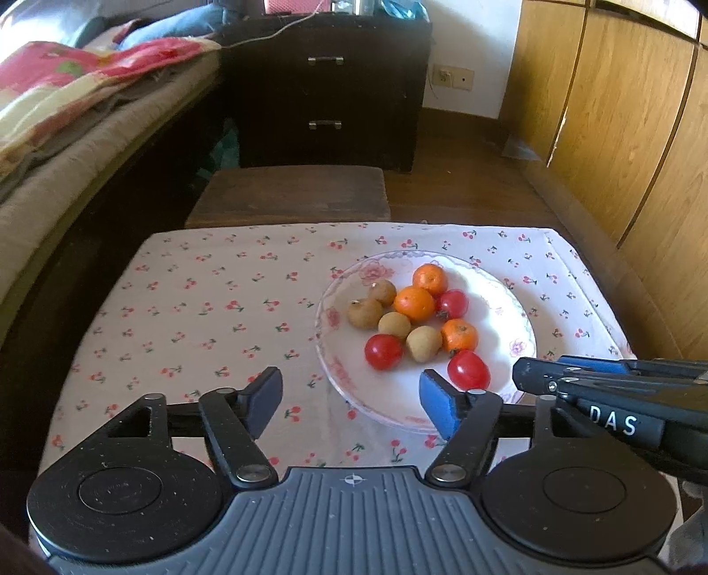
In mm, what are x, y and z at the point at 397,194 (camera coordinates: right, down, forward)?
(128, -303, 918)

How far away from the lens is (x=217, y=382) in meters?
0.252

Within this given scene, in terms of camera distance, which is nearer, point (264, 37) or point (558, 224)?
point (264, 37)

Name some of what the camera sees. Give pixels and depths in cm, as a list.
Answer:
- white cherry-print cloth (199,309): 30.5 cm

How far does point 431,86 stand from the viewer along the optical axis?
1105mm

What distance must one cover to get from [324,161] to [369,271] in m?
0.759

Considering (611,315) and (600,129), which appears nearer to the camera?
(611,315)

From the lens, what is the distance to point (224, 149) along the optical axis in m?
0.798

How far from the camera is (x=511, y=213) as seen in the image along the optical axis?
2.971ft

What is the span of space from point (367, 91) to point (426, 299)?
0.773 meters

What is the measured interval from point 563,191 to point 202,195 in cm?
100.1

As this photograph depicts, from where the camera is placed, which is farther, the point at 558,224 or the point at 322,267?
the point at 558,224

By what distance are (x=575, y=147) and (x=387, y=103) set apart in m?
0.581

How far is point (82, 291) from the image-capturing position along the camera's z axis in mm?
290

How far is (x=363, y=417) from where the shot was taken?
0.241 metres

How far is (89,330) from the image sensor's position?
0.271m

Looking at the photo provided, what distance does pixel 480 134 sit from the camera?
4.019 ft

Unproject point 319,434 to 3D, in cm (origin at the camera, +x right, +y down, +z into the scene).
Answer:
(-2.5, 10.0, 23.0)
